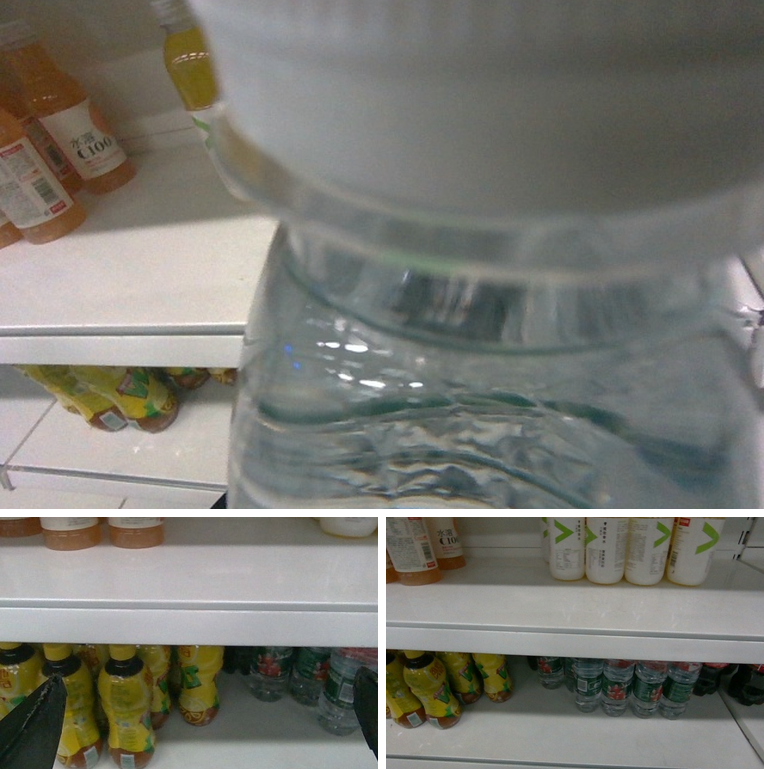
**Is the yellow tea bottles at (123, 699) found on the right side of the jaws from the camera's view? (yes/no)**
no

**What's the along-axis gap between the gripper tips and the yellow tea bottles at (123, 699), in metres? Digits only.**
0.221

